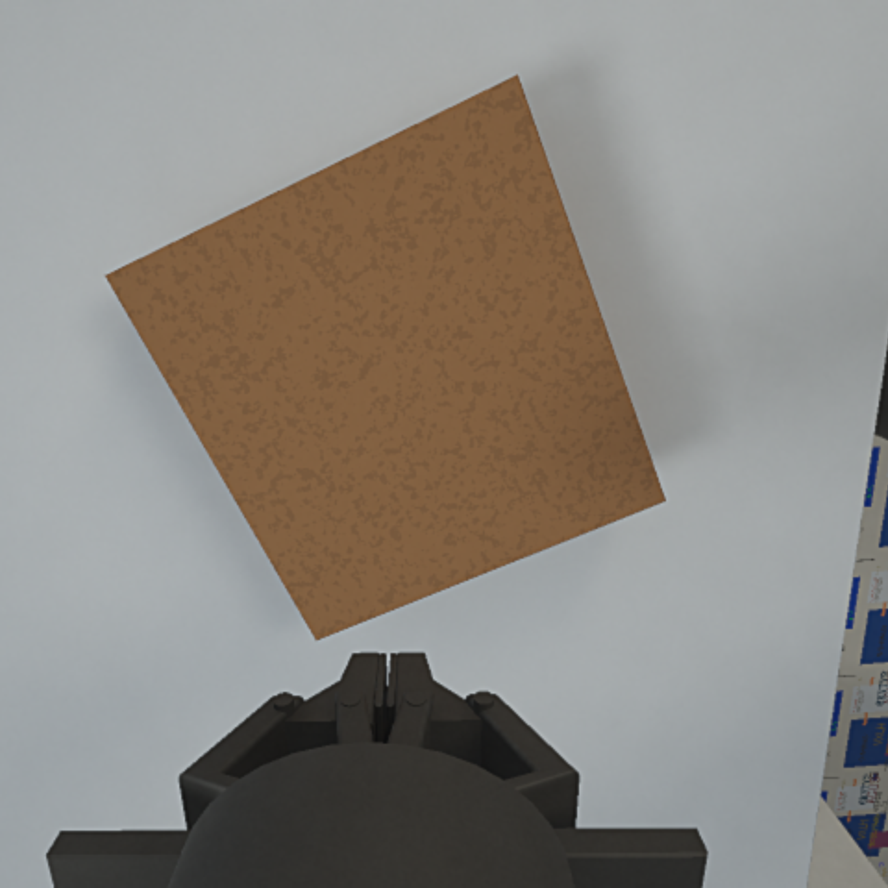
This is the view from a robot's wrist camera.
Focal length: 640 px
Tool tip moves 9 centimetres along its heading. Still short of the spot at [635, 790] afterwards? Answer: Yes.
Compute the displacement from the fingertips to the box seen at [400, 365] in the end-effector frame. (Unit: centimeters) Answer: right by 0.0, up by 6.8 and forward by 9.2
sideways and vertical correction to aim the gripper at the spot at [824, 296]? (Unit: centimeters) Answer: right by 17.7 and up by 8.9
